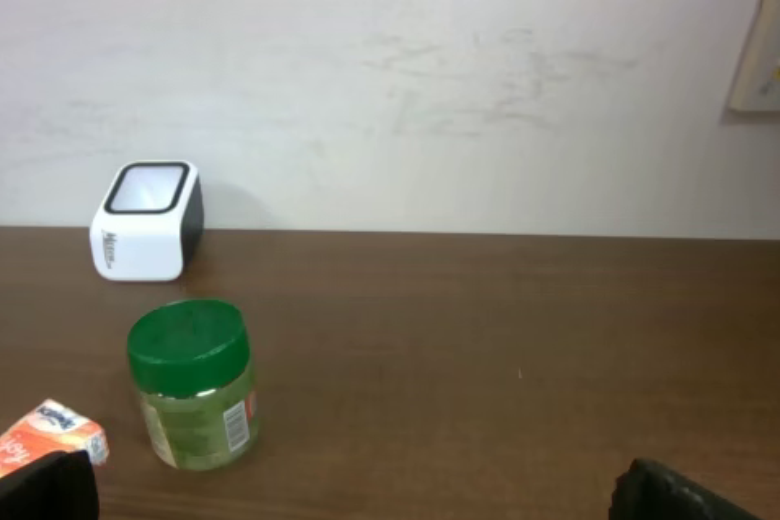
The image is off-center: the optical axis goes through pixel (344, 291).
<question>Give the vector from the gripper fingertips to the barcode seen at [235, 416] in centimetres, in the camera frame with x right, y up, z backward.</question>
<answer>(-6.2, -3.7, -20.9)</answer>
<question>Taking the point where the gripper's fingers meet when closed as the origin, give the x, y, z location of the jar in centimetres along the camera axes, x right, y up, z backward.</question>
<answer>(-8.5, 0.8, -19.5)</answer>
